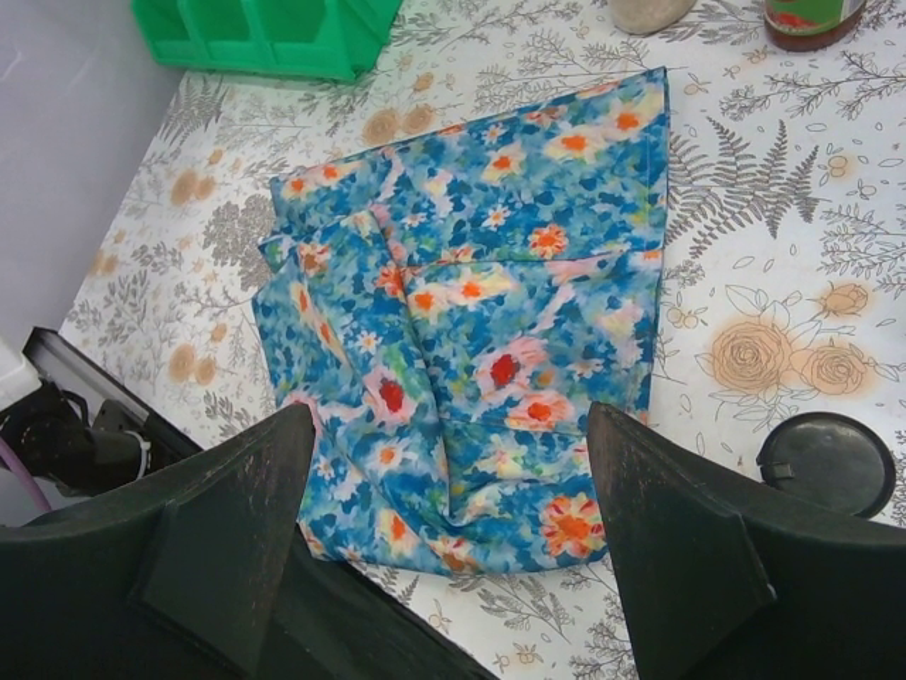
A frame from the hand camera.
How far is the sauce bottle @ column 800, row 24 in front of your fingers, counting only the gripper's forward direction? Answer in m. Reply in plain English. Close to 0.273 m.
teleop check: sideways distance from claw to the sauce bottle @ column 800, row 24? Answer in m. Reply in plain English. About 0.205 m to the right.
